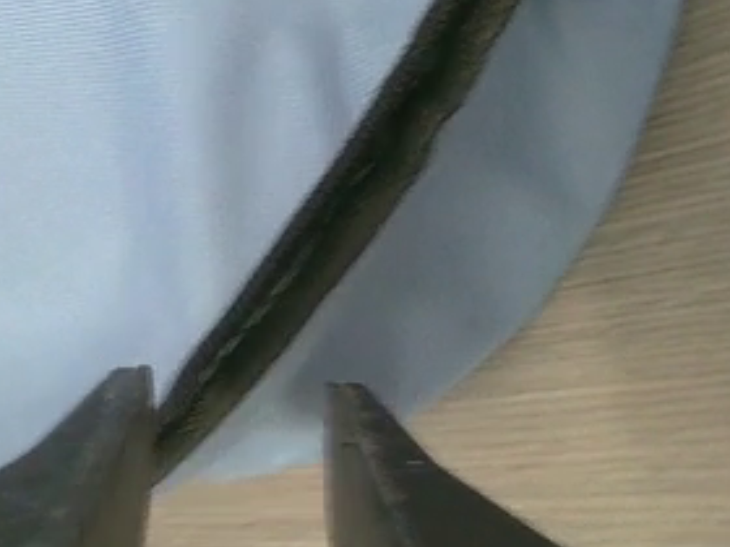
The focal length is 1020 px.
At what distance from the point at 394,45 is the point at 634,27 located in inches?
3.02

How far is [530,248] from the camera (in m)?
0.231

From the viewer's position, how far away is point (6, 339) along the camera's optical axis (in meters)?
0.231

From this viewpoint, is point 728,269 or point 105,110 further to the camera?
point 728,269

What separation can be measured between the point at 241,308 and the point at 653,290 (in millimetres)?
111

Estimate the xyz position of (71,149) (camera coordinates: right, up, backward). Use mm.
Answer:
(-60, 25, -205)

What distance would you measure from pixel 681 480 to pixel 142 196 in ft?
0.444

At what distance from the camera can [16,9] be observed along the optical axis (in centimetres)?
21.3

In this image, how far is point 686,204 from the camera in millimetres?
230

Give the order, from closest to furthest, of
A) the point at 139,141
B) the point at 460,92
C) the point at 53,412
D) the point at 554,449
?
the point at 460,92 → the point at 139,141 → the point at 53,412 → the point at 554,449

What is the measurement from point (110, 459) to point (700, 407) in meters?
0.162

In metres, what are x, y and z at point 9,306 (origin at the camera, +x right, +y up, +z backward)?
(-0.082, -0.008, -0.229)

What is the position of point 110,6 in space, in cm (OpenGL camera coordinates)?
(-4.9, 5.1, -19.2)

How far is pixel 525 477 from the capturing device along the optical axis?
0.259m

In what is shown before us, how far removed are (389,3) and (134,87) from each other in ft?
0.178

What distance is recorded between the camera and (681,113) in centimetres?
22.9

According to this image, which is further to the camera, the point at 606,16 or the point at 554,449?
the point at 554,449

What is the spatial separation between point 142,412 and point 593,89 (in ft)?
0.432

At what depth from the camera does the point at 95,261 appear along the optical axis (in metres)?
0.202

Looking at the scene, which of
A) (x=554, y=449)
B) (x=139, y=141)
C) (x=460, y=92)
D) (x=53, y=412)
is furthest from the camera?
(x=554, y=449)

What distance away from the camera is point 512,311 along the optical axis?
0.239 m

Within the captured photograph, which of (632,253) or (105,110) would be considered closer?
(105,110)

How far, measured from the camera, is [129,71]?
190 mm
